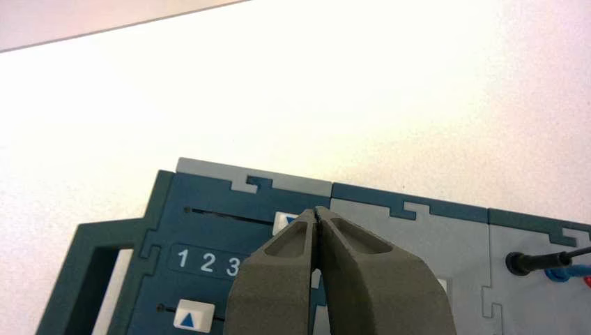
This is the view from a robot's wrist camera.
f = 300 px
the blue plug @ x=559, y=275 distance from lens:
17 cm
